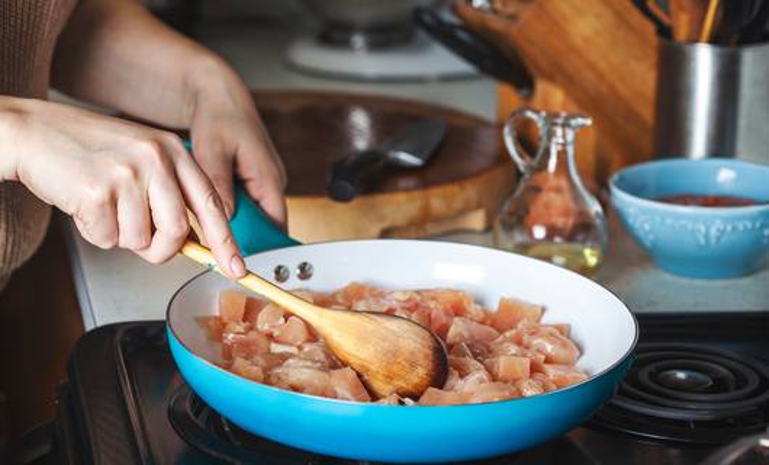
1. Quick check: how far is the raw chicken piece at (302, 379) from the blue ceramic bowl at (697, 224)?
0.40 m
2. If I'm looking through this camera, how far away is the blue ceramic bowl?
1.42 m
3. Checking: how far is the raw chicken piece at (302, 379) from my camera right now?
1.16 m
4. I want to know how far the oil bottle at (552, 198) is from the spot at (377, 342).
0.32 m
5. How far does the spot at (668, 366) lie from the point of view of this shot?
1.27 m
